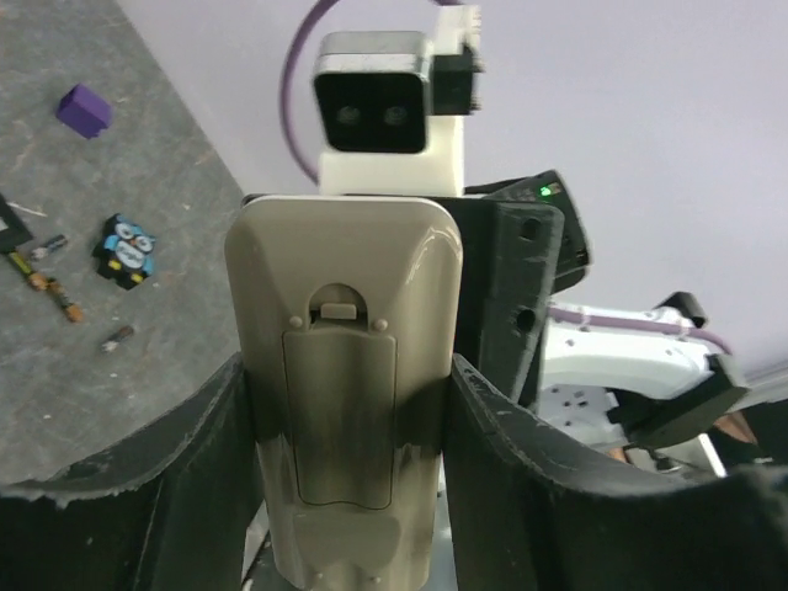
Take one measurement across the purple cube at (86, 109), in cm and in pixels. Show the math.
Real size ≈ 4.2 cm
Edge pixels: (74, 128), (97, 95)
Size in pixels = sqrt((97 - 74)^2 + (128 - 95)^2) = 40 px
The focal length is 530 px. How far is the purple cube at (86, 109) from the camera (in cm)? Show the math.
Distance from the camera = focal length * real size / size in pixels = 530 * 4.2 / 40 = 55.6 cm
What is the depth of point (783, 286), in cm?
71.3
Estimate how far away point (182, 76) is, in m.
0.777
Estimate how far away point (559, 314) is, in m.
0.382
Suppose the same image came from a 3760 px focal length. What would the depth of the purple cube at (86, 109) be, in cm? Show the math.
Distance from the camera = focal length * real size / size in pixels = 3760 * 4.2 / 40 = 394.8 cm
